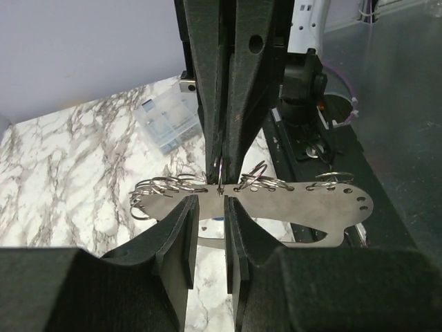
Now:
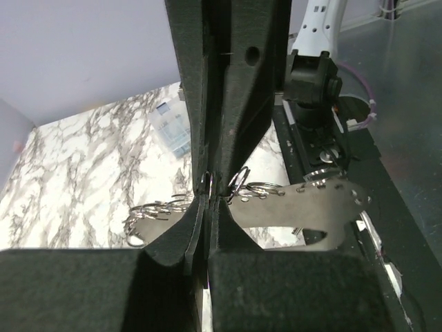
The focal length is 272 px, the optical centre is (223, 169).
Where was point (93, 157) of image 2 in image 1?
[75, 155]
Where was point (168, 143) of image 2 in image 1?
[155, 140]
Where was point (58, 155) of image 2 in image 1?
[37, 154]
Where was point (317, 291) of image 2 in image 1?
on the gripper
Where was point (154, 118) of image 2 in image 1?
[139, 115]
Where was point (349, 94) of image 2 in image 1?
[332, 92]
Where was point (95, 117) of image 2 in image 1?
[77, 115]
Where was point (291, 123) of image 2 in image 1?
[277, 120]
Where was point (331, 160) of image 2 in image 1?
[316, 155]
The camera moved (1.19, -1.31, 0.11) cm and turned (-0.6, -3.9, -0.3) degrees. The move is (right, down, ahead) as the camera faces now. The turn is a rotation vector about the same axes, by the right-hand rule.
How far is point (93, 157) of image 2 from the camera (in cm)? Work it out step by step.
Match in image 1: (75, 155)
Lens distortion: small
With the camera's turn undone = (75, 155) rotated by (0.6, 3.9, 0.3) degrees = (98, 152)
Parallax in x = 98 − 93 = 5 px, too small to triangulate
Depth ≈ 66.3 cm
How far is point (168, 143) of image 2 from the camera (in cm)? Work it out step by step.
Match in image 1: (155, 140)
Lens distortion: small
With the camera's turn undone = (155, 140) rotated by (0.6, 3.9, 0.3) degrees = (174, 137)
Parallax in x = 174 − 168 = 6 px, too small to triangulate
Depth ≈ 55.1 cm
